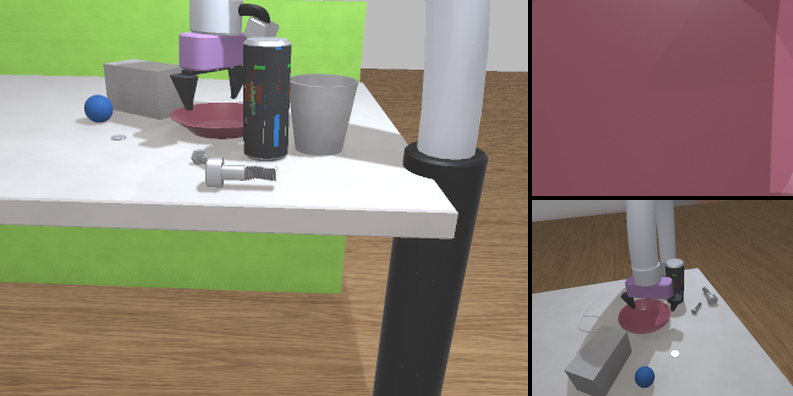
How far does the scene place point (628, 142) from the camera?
0.444 ft

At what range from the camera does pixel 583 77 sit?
129mm

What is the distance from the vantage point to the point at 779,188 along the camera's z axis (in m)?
0.139

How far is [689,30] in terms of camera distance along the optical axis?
12.3cm

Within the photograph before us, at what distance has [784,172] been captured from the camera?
137 mm

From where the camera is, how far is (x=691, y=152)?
13.6cm

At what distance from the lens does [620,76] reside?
0.421ft

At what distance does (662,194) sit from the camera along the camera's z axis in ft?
0.463
